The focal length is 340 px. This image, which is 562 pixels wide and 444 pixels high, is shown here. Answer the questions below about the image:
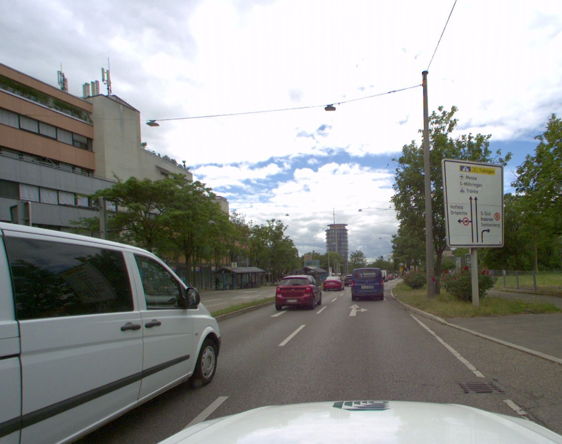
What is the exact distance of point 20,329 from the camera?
2.43m

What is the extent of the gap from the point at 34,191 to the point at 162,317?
44.0 meters

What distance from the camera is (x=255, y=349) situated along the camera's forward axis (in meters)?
6.99

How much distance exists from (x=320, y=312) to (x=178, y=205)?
2549 centimetres

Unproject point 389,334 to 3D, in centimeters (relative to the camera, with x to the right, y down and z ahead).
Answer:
(264, 271, 776)

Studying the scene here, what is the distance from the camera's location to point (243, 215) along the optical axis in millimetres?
65371

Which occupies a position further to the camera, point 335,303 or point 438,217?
point 335,303

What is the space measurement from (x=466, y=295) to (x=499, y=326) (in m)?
5.83

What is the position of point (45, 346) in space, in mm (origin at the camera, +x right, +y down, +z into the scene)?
(-1516, 835, 2552)

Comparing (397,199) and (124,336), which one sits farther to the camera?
(397,199)

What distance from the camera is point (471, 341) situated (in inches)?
245

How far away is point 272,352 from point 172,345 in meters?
2.95

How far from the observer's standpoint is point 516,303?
987 cm

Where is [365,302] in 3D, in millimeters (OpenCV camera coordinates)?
(4455, 4144, 17083)

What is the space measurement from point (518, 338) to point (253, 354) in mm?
5348

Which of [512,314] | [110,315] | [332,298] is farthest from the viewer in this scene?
[332,298]

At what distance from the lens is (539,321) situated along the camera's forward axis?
7305mm

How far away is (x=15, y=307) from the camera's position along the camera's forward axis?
2.45 metres

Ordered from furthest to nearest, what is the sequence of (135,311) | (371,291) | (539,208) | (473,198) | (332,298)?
(332,298) → (371,291) → (539,208) → (473,198) → (135,311)

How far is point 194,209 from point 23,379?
3747 cm

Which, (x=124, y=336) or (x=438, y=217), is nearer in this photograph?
(x=124, y=336)

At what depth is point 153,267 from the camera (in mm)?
4084

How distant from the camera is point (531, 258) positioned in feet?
222
